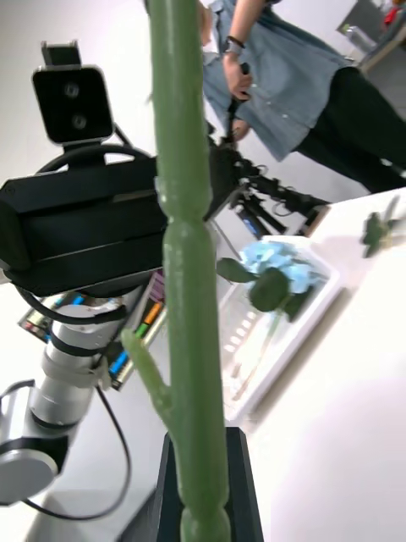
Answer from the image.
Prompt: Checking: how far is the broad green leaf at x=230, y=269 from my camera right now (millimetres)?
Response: As far as I can tell, the broad green leaf at x=230, y=269 is 672 millimeters from the camera.

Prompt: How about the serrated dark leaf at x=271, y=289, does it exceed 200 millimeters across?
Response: No

